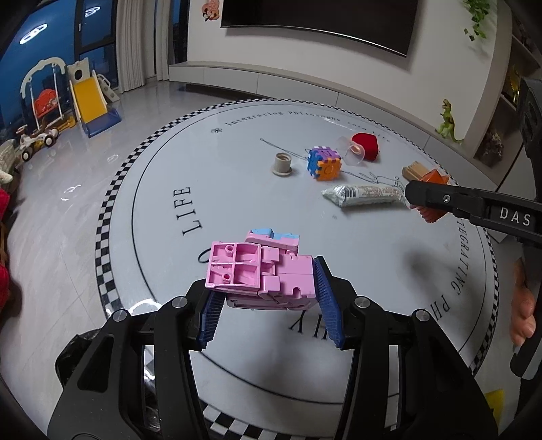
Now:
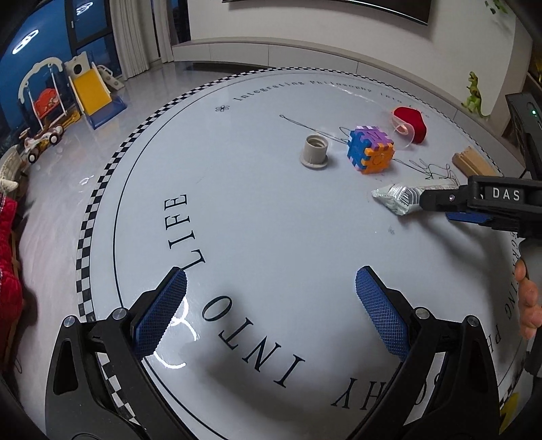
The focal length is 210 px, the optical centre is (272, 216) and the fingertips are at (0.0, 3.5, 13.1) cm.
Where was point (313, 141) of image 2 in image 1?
[281, 156]
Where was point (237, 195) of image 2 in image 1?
[226, 190]
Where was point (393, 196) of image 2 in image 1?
[335, 192]
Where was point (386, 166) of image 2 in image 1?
[336, 176]
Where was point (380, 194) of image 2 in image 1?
[327, 192]
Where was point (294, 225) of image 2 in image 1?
[263, 209]
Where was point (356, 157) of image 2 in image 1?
[312, 169]
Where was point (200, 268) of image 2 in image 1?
[198, 231]
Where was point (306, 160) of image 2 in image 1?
[275, 170]
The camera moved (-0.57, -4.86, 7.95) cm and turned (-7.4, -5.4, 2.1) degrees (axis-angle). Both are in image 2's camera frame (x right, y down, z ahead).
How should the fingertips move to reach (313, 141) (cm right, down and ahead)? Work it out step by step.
In image 1: (281, 156)
Lens distortion: too large to triangulate
Estimated depth ≈ 21.0 cm
Right of the camera ≈ 4.3 cm
Down from the camera ≈ -8.0 cm
Offset = (right, down, depth) - fingertips = (4.3, -8.0, 21.0) - (0.0, 3.5, 13.1) = (4.3, -11.5, 7.9) cm
Between the fingers? no
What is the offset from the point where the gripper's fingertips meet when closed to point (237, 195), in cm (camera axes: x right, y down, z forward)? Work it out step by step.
In image 1: (226, 190)
Lens distortion: small
Corrected for the turn = (226, 190) rotated by (7.4, 5.4, -2.1) degrees = (244, 164)
Parallax in y = 164 - 195 = -31 px
Pixels from centre = 164 - 216 = -52 px
Depth = (focal length * move down - pixels from centre * move ahead) / parallax = (210 * (-4.86) - (-52) * 7.95) / (-31) = (-1020.6 - (-413.4)) / (-31) = -607.2 / (-31) = 19.6 cm
Right of the camera = (x - centre x) * depth / focal length = (237 - 272) * 19.6 / 210 = -3.3 cm
Down from the camera = (y - centre y) * depth / focal length = (195 - 216) * 19.6 / 210 = -2.0 cm
Offset = (right, down, depth) - fingertips = (-3.3, -2.0, 19.6) - (0.0, 3.5, 13.1) = (-3.3, -5.5, 6.5) cm
Between the fingers? no
